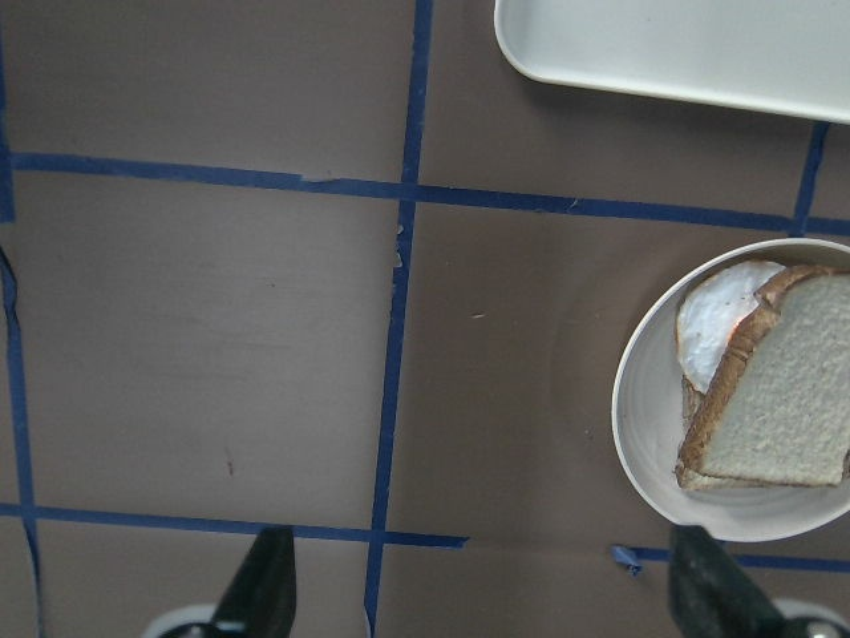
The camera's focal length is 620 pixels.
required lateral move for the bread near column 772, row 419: right
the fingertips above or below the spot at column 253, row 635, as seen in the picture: above
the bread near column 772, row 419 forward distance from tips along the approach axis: 21.2 centimetres
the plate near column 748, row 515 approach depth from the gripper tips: 24.7 centimetres
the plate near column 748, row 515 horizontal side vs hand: right
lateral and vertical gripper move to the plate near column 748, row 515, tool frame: 20.2 centimetres to the right, 10.2 centimetres down
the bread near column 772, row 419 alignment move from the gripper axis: 19.4 centimetres to the right, 2.6 centimetres down
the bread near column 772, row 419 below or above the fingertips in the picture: above
